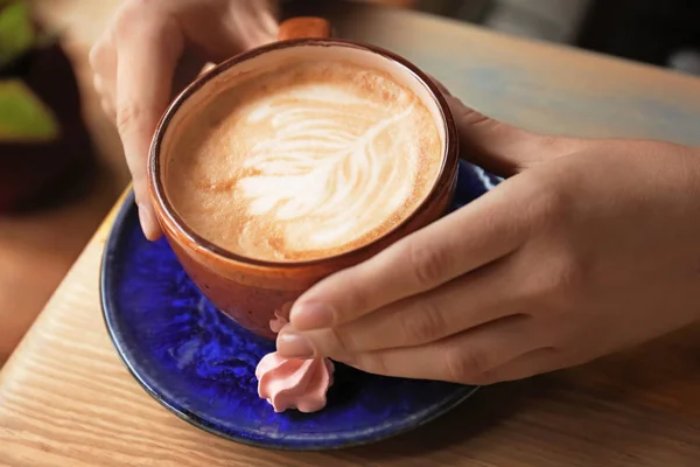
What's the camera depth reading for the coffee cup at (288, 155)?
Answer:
Roughly 41.3 centimetres
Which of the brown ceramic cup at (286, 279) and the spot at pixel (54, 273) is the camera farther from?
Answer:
The spot at pixel (54, 273)
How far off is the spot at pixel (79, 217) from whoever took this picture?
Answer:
Roughly 55.5 centimetres
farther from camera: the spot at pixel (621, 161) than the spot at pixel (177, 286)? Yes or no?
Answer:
No
